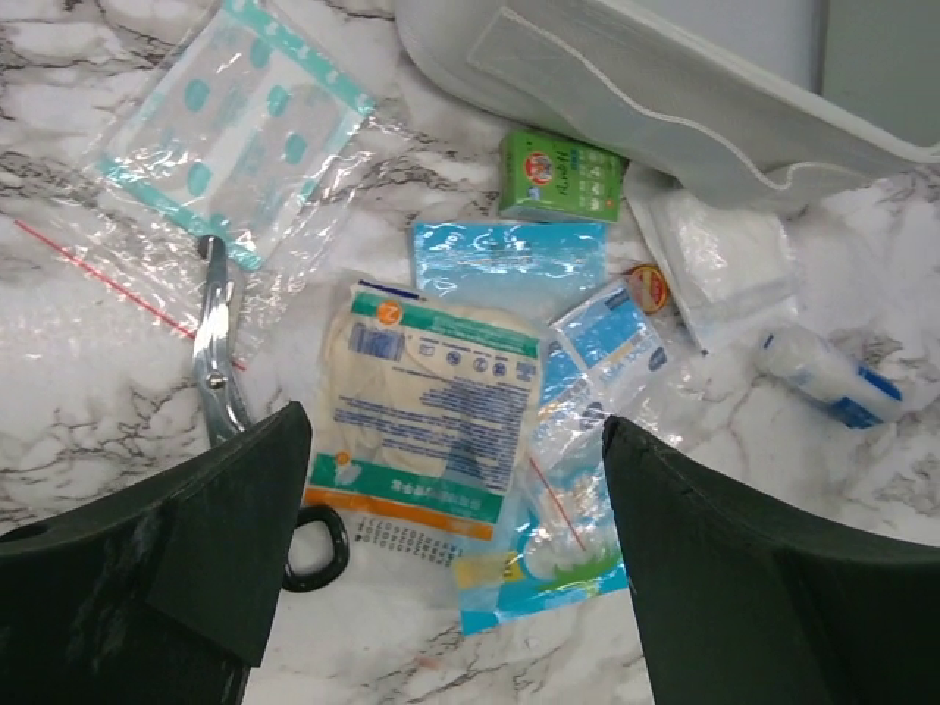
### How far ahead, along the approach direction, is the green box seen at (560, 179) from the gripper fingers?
148 millimeters

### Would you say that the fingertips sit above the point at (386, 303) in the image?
No

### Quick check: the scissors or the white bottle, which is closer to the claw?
The scissors

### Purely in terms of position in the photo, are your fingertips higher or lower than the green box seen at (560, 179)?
Lower

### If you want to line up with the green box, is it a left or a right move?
Right

